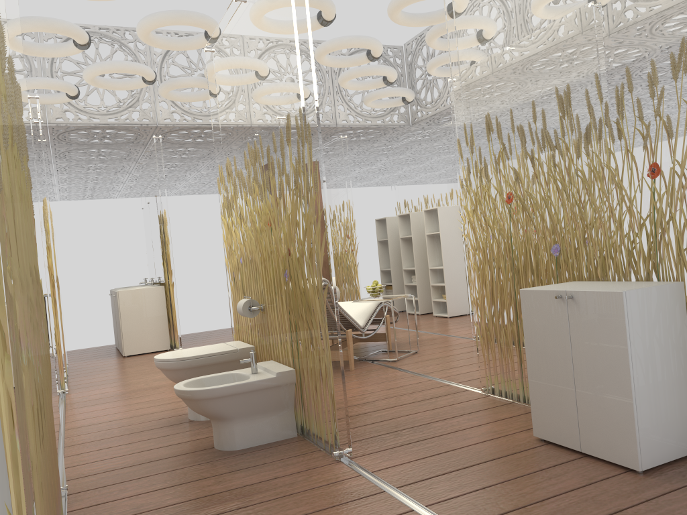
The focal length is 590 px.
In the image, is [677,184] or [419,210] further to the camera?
[419,210]

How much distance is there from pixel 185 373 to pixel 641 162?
2.81 metres

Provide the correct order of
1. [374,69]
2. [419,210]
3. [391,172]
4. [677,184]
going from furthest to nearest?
[391,172] → [419,210] → [374,69] → [677,184]

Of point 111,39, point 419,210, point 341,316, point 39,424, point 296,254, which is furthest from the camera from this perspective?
point 419,210

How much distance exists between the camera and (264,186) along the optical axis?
343cm

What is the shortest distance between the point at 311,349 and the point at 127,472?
110 cm

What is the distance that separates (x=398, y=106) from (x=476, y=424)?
610 centimetres

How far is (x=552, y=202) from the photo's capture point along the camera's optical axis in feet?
10.2

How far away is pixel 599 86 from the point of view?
109 inches

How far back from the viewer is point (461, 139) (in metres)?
3.75

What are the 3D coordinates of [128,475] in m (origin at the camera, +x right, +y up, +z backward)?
(-1.05, -1.07, -2.92)

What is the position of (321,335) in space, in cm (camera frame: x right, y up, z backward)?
(-10, -37, -284)

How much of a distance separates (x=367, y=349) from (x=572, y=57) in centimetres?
374

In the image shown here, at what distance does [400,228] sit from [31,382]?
767cm

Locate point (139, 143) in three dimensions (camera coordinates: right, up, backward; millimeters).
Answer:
(-2858, 1600, -8324)

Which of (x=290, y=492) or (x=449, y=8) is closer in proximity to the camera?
(x=290, y=492)

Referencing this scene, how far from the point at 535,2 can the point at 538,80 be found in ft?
1.30

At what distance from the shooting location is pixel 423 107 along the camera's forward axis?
8670mm

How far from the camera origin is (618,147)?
271 cm

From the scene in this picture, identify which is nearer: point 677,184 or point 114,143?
point 677,184

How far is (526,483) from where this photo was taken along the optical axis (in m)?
2.36

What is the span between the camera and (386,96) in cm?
789

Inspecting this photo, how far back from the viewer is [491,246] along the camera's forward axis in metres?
3.59
